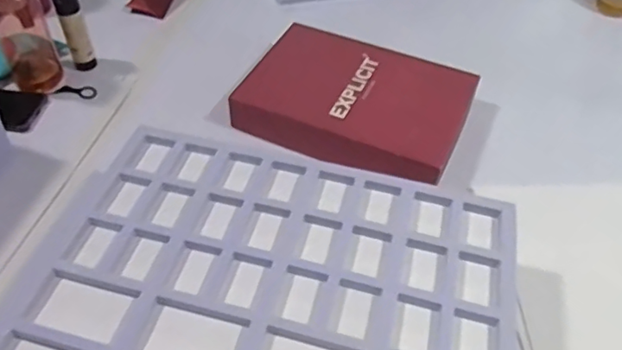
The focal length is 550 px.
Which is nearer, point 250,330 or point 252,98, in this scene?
point 250,330

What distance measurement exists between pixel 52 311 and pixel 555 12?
970 millimetres

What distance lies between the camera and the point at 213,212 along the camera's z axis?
57.2 cm

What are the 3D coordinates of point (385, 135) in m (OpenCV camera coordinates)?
(0.099, -0.053, 0.748)

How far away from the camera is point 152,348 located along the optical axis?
45.7cm

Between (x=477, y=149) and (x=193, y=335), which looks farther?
(x=477, y=149)

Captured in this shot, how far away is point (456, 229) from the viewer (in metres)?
0.572

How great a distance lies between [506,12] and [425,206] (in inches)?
23.54

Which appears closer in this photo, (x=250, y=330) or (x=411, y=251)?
(x=250, y=330)

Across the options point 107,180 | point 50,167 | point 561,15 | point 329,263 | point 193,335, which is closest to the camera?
point 193,335

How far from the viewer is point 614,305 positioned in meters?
0.630

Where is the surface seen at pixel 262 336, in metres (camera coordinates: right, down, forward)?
(-0.043, 0.140, 0.471)

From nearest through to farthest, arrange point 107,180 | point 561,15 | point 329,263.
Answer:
point 329,263 < point 107,180 < point 561,15

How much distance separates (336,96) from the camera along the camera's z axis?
2.570 ft

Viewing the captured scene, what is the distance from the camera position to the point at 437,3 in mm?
1053

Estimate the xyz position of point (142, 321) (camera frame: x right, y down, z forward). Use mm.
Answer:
(-146, 128, 469)

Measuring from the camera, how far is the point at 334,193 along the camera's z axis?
599 mm

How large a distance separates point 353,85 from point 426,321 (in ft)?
1.323

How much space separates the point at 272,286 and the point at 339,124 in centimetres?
31.0

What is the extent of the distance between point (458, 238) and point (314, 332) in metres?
0.184

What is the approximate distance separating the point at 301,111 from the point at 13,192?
0.394m

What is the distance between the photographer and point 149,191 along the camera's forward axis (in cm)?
58.0

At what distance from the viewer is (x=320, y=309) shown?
494 mm
